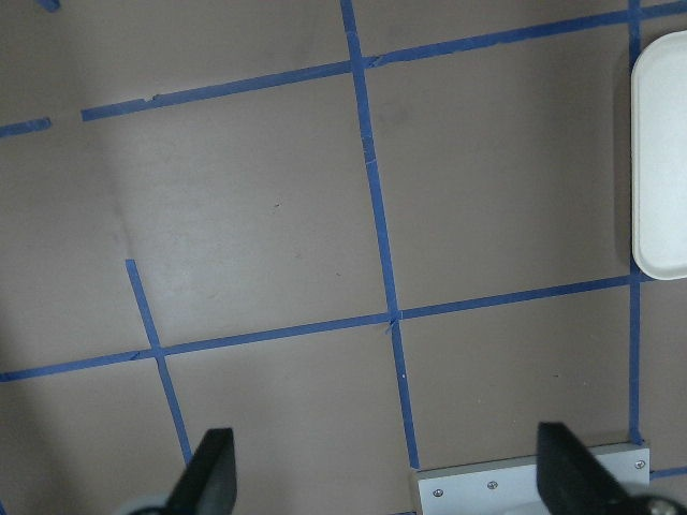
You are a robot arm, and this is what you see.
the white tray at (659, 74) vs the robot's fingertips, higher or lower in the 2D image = higher
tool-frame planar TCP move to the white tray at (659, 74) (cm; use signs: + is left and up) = (-25.9, 18.5)
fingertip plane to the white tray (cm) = 29.3
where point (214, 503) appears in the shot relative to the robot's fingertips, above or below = below
